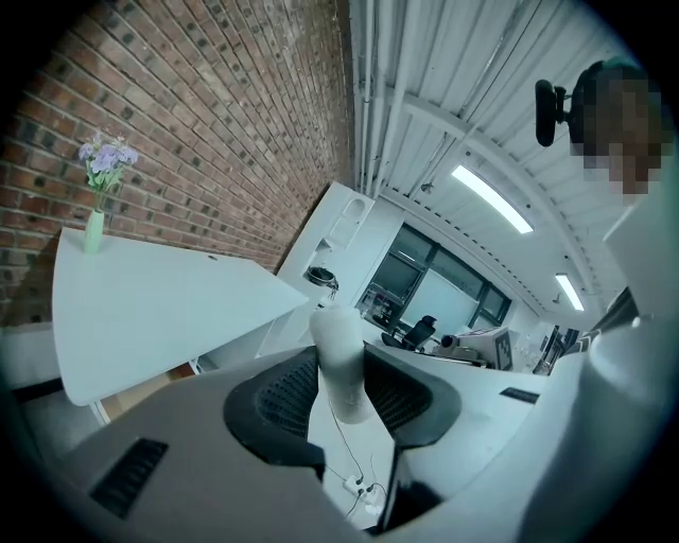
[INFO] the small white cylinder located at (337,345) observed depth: 0.09 m
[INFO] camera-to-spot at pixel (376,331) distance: 3.14 m
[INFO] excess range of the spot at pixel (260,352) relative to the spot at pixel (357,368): 1.16 m
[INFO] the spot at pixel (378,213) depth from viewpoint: 3.20 m
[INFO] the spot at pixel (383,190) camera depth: 3.09 m
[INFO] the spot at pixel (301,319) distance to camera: 1.83 m
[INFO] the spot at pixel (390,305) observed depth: 3.37 m
